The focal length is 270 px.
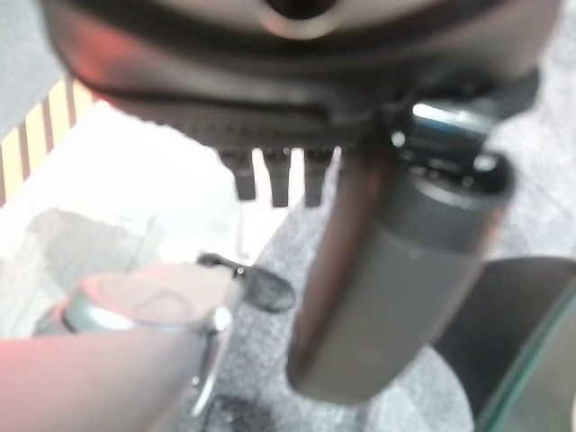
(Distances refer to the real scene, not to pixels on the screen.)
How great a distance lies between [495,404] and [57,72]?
761 mm

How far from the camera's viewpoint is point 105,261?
47.8 cm

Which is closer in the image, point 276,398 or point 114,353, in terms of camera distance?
point 114,353

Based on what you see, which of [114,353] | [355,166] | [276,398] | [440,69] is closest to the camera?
[440,69]

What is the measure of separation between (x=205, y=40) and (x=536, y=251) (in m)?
0.81

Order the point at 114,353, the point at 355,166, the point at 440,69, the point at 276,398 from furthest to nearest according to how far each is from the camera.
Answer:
the point at 276,398
the point at 114,353
the point at 355,166
the point at 440,69

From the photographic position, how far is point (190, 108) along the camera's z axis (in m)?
0.05

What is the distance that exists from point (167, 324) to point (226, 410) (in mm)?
392

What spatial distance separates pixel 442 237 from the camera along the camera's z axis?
2.06 inches

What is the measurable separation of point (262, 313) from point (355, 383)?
43.0 centimetres

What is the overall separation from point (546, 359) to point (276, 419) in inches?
16.94

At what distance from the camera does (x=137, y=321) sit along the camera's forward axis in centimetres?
14.5

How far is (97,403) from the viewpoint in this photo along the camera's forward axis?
93 millimetres

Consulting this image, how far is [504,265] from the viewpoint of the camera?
0.29 metres

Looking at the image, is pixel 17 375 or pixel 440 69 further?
pixel 17 375

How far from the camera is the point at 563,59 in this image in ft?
2.31

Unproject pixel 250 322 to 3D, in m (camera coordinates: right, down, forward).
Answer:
(-0.089, 0.174, 0.486)

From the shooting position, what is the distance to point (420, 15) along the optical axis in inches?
1.49

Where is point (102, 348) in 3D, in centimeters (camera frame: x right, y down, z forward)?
(-8.2, 5.1, 11.2)

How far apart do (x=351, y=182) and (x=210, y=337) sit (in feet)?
0.54

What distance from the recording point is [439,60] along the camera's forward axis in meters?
0.04

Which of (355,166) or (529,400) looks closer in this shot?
(355,166)

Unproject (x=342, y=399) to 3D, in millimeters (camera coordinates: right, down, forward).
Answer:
(15, 61, 95)
